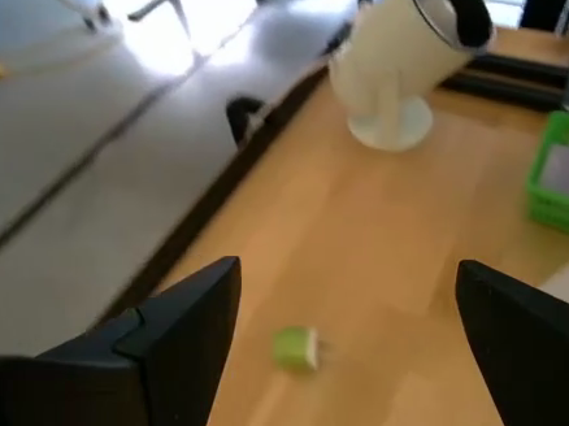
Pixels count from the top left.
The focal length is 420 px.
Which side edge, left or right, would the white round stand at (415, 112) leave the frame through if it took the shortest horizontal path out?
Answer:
Right
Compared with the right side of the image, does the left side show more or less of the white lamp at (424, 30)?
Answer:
Less
